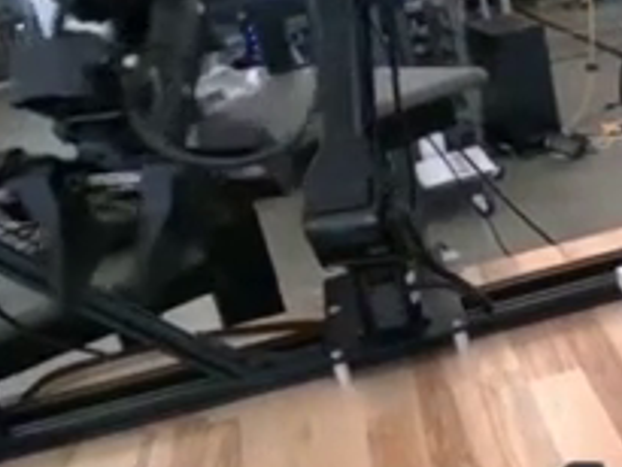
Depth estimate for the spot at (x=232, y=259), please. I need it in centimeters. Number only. 115.4
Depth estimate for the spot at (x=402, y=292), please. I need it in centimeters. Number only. 86.6
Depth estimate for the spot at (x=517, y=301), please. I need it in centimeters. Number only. 88.3
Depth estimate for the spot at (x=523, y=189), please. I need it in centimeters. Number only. 364.3
